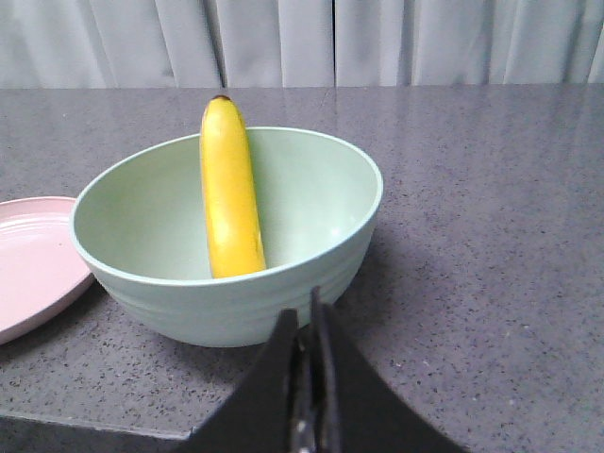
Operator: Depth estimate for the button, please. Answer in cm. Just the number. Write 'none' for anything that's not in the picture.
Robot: none
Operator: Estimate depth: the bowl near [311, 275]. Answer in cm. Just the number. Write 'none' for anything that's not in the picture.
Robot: 24.1
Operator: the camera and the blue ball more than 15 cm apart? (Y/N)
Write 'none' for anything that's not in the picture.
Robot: none
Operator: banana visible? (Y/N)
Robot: Y
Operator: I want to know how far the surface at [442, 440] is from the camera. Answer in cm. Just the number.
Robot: 6.3
